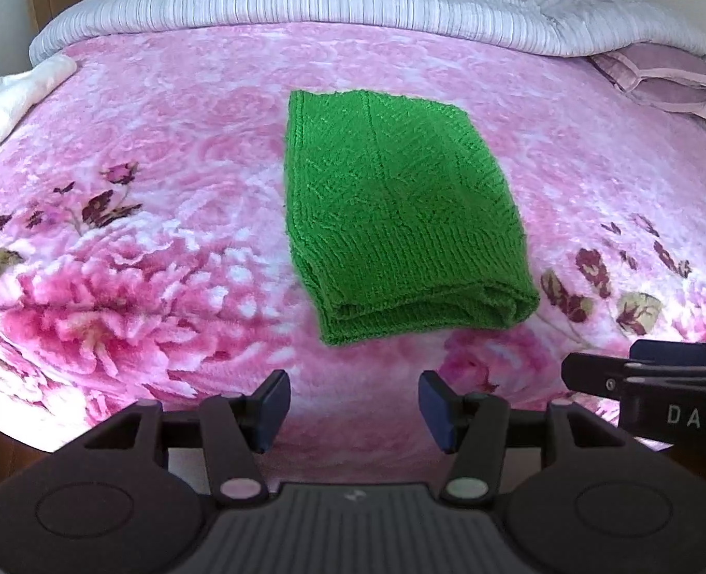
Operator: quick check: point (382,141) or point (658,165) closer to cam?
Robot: Point (382,141).
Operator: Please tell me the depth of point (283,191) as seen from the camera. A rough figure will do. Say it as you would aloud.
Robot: Thirty-four centimetres.
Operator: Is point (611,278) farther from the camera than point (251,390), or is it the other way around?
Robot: Point (611,278).
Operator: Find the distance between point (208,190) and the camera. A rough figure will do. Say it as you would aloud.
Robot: Thirty-three centimetres.
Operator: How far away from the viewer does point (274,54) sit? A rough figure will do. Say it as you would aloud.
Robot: Fifty-nine centimetres.
